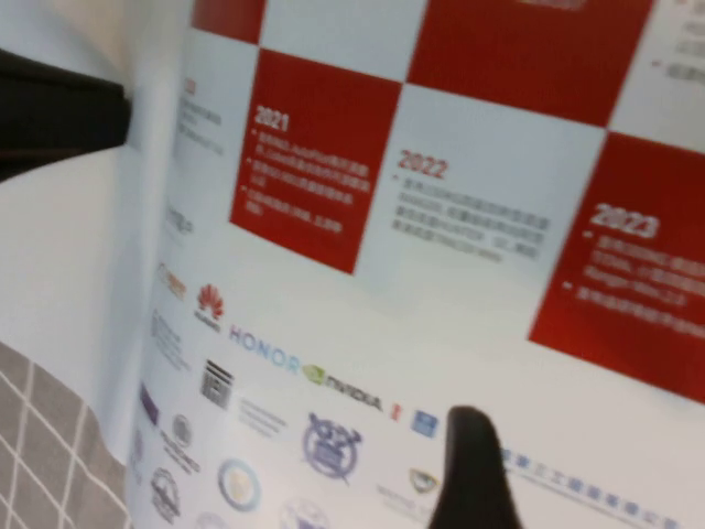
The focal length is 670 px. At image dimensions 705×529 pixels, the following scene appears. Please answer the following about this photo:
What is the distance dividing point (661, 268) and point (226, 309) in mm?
139

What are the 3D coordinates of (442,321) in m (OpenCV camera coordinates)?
(0.026, 0.012, 0.187)

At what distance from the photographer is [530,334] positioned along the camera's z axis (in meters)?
0.174

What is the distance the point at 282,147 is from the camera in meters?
0.205

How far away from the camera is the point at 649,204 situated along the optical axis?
0.497 feet

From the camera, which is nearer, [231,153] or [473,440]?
[473,440]

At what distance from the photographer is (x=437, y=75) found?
173mm

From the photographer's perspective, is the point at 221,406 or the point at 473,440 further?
the point at 221,406

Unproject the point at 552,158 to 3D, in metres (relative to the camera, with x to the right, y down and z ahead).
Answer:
(0.048, -0.029, 0.161)

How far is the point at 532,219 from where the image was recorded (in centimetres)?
16.7

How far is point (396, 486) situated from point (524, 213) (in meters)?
0.092

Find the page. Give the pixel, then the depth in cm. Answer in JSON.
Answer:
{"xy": [419, 220], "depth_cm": 18.4}

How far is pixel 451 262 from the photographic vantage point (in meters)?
0.182

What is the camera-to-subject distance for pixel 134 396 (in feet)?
0.954

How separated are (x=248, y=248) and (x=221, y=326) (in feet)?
0.105

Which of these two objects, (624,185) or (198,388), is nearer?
(624,185)

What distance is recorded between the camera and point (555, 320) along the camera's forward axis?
0.170 m

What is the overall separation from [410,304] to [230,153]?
3.11 inches
